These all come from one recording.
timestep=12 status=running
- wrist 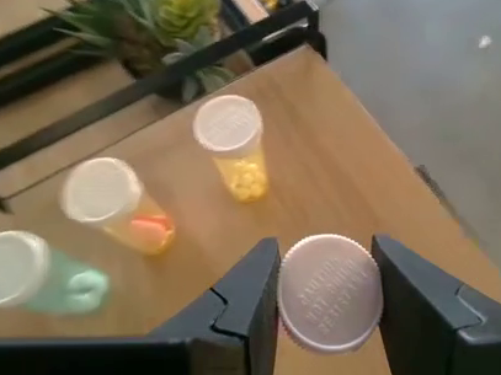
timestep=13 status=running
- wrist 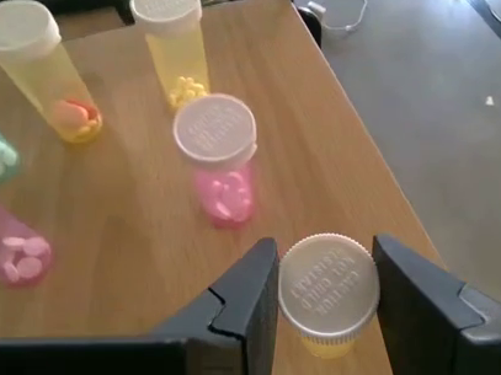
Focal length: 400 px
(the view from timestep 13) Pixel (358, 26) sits 162.3 centimetres from the camera.
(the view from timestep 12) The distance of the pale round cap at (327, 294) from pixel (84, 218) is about 9.9 centimetres.
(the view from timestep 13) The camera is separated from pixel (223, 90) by 21.2 centimetres.
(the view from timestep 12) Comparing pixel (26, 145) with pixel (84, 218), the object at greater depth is pixel (26, 145).
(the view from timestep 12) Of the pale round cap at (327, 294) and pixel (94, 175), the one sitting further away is pixel (94, 175).
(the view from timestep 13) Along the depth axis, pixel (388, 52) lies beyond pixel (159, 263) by 138.1 centimetres.
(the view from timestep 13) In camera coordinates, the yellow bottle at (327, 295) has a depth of 9.4 centimetres.
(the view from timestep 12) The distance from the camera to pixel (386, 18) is 149.6 centimetres.
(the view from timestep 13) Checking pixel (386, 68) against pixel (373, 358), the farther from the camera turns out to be pixel (386, 68).
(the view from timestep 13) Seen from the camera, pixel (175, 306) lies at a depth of 16.3 centimetres.
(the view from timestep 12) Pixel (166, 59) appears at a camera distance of 32.7 centimetres.
